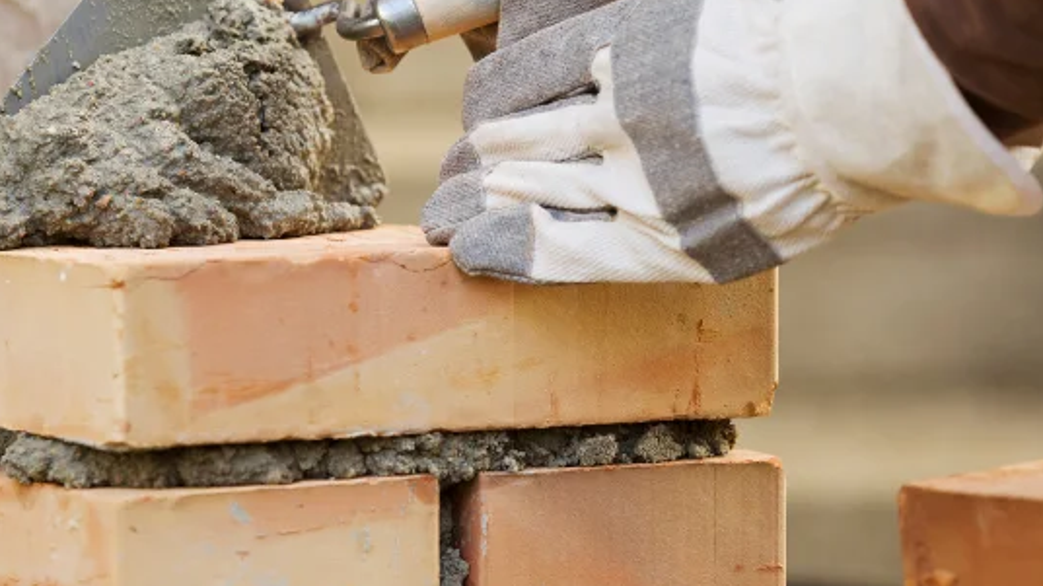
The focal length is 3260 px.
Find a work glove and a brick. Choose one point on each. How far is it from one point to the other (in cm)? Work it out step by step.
Work glove: at (717, 121), depth ≈ 112.7 cm
Brick: at (351, 345), depth ≈ 117.0 cm
Offset in the image plane ≈ 15.2 cm
Depth offset = 117.0 - 112.7 = 4.3 cm
Total distance = √(offset in the image plane² + depth offset²) = √(15.2² + 4.3²) = 15.8 cm
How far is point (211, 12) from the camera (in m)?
1.261
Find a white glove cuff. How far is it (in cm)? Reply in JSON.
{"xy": [884, 92], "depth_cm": 109.5}
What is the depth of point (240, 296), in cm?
115.3
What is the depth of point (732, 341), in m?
1.229
